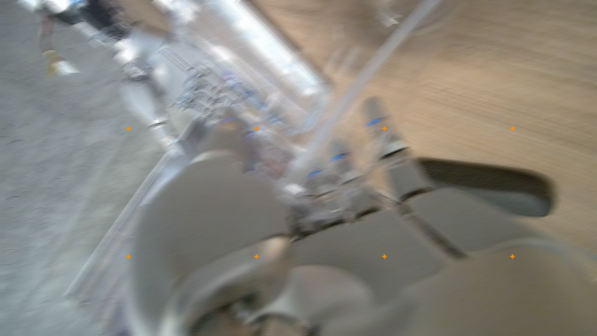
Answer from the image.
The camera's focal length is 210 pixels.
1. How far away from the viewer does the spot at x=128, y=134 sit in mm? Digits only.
757
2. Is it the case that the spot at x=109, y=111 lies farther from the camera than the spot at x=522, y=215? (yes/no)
Yes
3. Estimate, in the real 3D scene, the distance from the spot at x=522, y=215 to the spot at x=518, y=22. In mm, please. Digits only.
219
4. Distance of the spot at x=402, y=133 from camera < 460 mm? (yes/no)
Yes
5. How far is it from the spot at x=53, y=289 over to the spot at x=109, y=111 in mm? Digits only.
654
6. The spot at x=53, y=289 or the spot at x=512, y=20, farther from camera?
spot at x=53, y=289
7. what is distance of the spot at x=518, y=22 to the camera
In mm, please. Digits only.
122
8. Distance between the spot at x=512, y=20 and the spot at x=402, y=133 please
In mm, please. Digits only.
173
